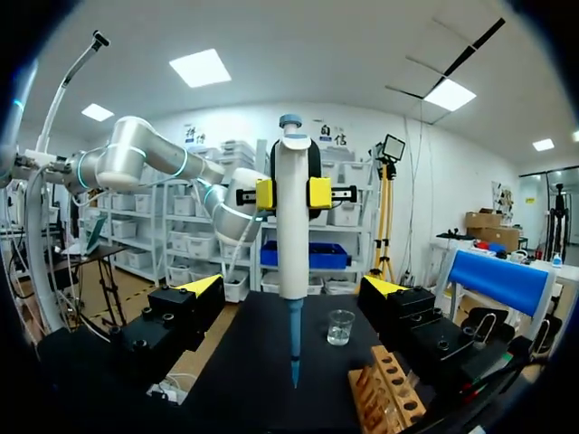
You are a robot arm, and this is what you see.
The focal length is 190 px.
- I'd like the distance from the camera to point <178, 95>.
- 198.0 cm.
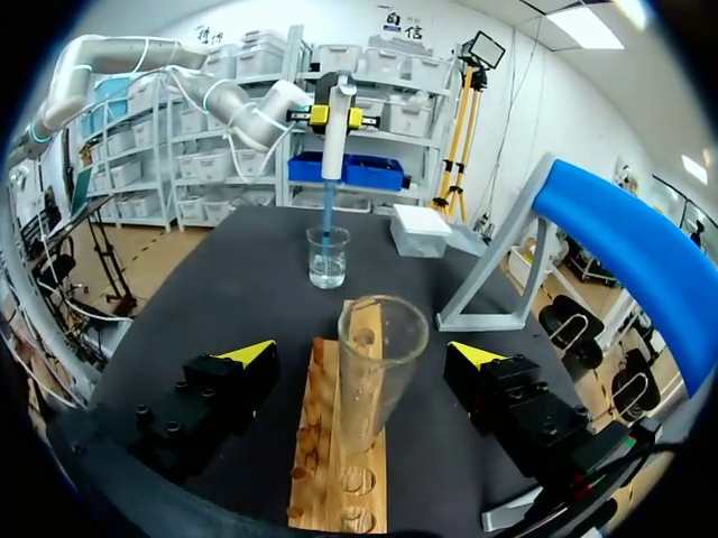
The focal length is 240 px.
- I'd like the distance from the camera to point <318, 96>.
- 31.0 cm.
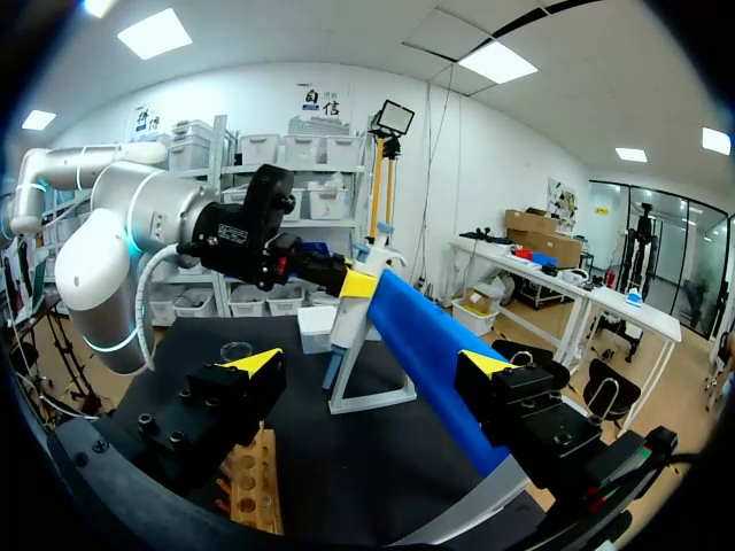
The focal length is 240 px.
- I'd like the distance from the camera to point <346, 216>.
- 219.3 cm.
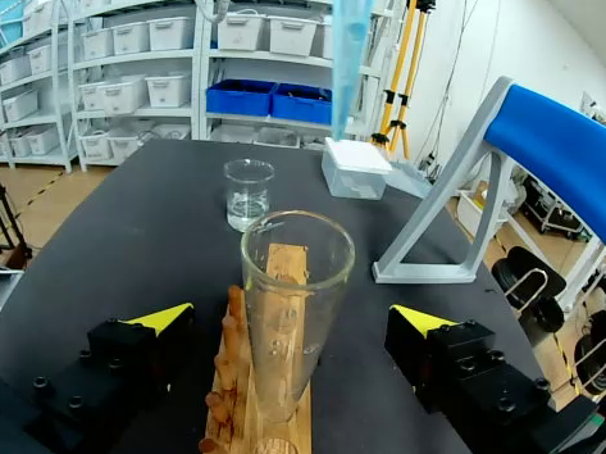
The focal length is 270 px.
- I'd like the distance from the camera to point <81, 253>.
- 27.2 cm.
